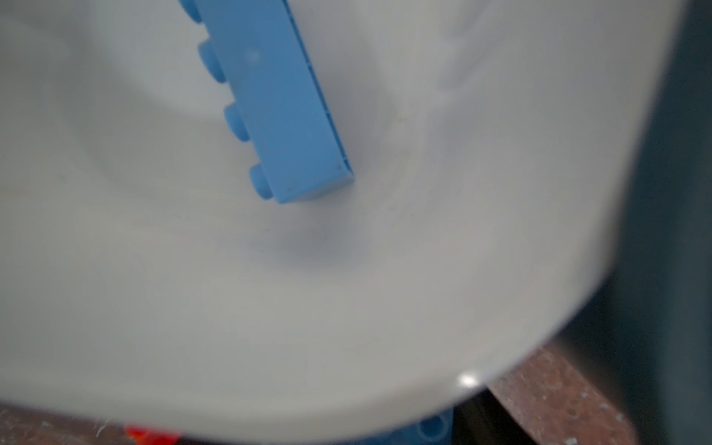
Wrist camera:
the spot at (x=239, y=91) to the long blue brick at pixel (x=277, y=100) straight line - 10 millimeters
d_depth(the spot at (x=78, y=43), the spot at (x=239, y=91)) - 28 millimeters
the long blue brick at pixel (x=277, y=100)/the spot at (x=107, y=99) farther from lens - the spot at (x=107, y=99)
